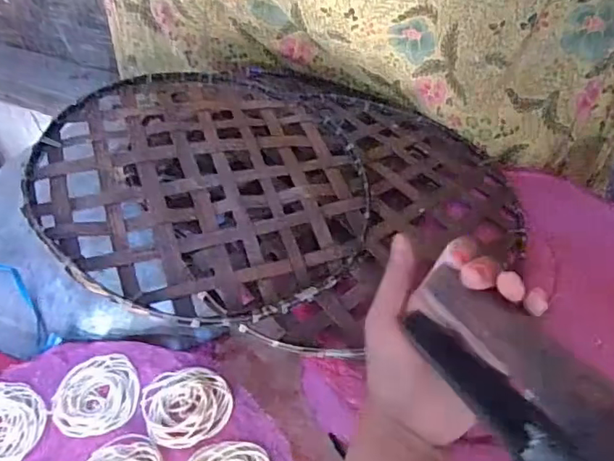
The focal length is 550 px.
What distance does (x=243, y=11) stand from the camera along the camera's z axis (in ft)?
2.627

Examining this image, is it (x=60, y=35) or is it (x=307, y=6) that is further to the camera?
(x=60, y=35)

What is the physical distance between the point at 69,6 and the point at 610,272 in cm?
114.3

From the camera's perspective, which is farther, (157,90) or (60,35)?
(60,35)

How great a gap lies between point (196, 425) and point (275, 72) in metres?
0.577

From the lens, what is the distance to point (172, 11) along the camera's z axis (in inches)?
33.39

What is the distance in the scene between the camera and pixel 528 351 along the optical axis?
281 mm

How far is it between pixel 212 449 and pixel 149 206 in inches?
9.78

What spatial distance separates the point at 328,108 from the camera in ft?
2.435

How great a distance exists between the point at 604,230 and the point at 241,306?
401 mm

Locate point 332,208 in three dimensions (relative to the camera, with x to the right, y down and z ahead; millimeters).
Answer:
(28, -24, 601)

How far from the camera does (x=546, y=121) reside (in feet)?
2.159

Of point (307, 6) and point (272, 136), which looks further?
point (307, 6)

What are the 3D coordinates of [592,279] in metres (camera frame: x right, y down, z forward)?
(0.292, 0.050, 0.553)

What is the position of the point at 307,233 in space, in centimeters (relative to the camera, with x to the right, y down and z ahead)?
(0.1, 0.3, 57.9)

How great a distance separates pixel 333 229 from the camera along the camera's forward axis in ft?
1.922

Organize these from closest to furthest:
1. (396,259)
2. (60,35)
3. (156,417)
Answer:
(396,259) < (156,417) < (60,35)

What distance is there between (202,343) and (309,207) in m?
0.180

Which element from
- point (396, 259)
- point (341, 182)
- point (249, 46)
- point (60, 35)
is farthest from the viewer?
point (60, 35)

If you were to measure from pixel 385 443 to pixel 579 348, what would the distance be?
10.94 inches

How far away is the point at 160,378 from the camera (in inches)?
20.77

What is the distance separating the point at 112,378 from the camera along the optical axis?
20.69 inches

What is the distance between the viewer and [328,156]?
65.2 cm
